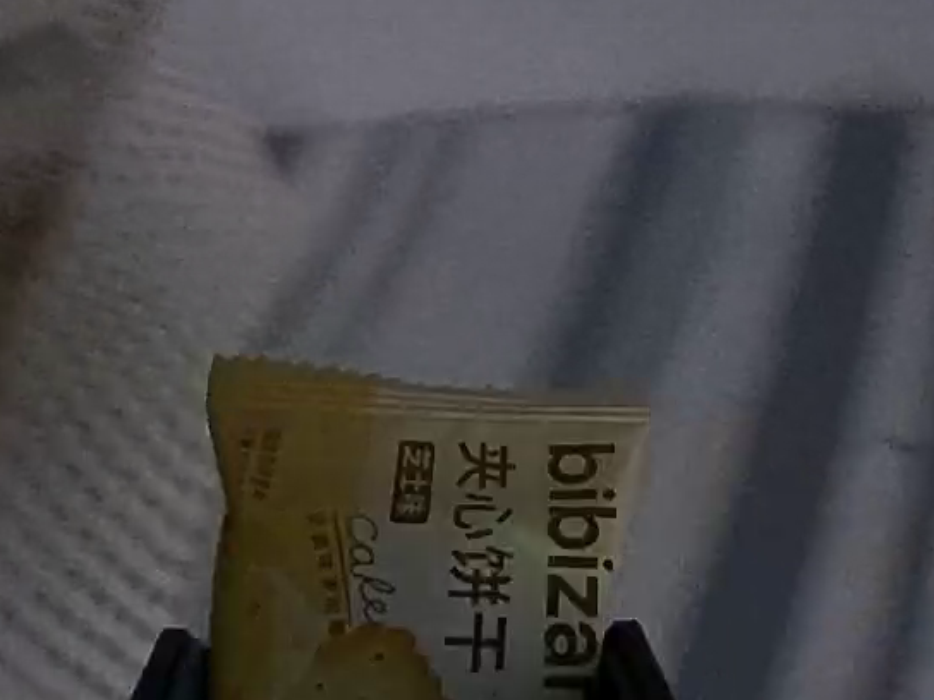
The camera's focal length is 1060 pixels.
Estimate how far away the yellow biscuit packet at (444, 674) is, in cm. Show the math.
Actual span ≈ 4.0 cm
Endpoints: (210, 661), (587, 683)
Span in the image = √((587 - 210)² + (683 - 661)²) = 378 px
Distance from the camera = focal length · actual span / span in the image = 1060 · 4.0 / 378 = 11.2 cm
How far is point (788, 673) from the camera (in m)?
0.232
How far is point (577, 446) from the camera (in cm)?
11.5
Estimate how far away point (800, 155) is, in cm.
32.4
